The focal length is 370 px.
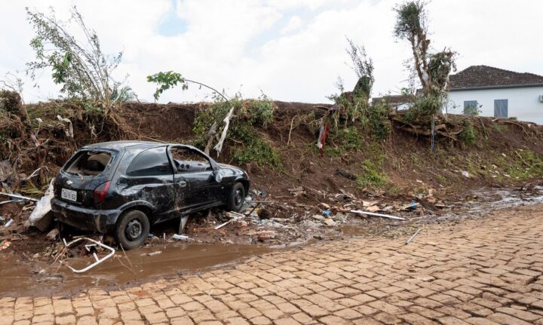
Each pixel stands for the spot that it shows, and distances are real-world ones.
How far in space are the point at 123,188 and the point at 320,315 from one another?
3462mm

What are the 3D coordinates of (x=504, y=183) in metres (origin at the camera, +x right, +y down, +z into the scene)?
(8.45, 0.77, 13.45)

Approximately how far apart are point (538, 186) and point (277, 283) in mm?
12690

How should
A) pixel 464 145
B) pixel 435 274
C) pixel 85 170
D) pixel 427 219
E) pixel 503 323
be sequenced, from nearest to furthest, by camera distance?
1. pixel 503 323
2. pixel 435 274
3. pixel 85 170
4. pixel 427 219
5. pixel 464 145

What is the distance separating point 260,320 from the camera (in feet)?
10.8

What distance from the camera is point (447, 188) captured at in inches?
476

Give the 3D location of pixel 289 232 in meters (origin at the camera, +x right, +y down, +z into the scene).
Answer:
(0.32, 1.28, 6.77)

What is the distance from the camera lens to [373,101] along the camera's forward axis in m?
15.0

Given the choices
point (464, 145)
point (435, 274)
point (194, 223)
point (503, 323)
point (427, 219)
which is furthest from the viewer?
point (464, 145)

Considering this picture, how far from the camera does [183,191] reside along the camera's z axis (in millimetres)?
6367

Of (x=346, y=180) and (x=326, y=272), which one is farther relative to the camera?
(x=346, y=180)

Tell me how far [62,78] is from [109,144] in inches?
240

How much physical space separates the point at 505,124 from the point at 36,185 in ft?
65.7

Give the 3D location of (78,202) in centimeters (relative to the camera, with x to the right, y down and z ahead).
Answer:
(-281, 58, 539)

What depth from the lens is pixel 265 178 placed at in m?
10.5

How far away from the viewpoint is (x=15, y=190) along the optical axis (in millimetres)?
7938

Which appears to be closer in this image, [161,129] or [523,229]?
[523,229]

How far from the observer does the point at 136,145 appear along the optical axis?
5980 mm

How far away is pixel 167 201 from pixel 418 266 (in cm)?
388

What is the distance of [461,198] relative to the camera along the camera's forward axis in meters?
10.7

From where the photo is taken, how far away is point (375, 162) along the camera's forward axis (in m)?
12.9

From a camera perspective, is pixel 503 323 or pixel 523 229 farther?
pixel 523 229

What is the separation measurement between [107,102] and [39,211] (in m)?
5.18
